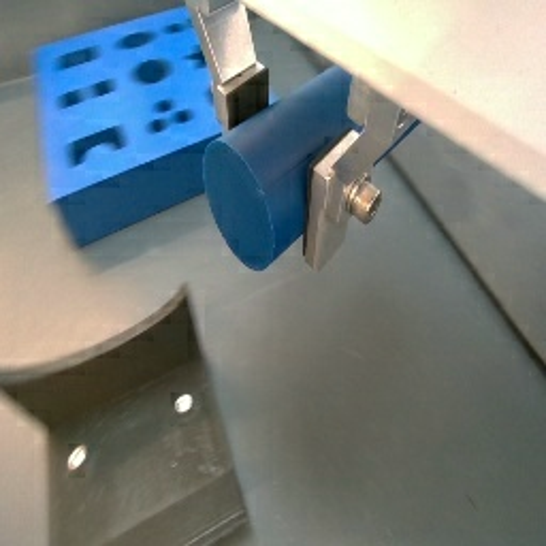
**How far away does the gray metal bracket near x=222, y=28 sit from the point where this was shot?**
13 cm

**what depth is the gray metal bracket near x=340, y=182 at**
11 cm

